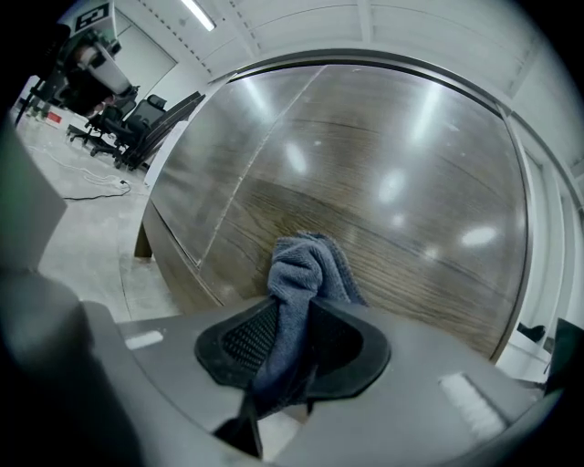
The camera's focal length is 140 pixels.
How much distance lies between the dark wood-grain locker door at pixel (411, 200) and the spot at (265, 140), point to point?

18.5 centimetres

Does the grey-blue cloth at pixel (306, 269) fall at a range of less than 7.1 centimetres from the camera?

no

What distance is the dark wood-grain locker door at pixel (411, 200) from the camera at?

Somewhere near 9.6 centimetres.

